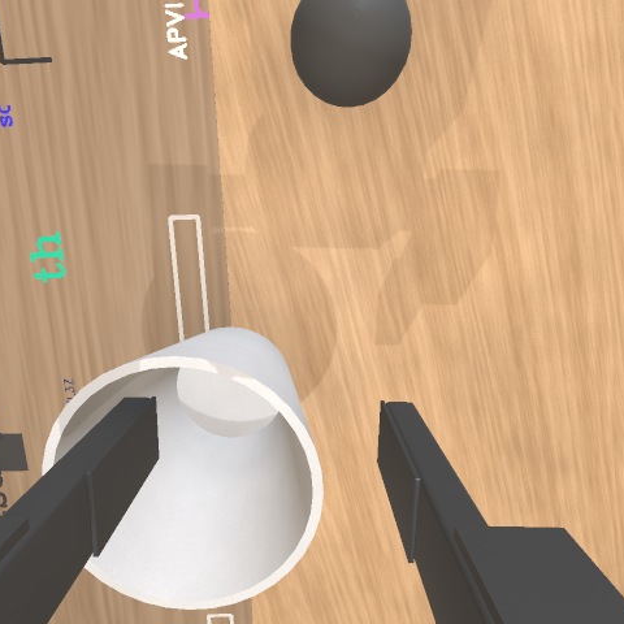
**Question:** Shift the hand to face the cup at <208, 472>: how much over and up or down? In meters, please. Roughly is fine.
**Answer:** Translate 0.03 meters left and 0.04 meters down.

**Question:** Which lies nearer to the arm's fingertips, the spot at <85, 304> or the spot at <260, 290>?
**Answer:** The spot at <260, 290> sits closer.

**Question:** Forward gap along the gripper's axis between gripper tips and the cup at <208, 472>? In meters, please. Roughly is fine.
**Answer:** 0.04 meters more.

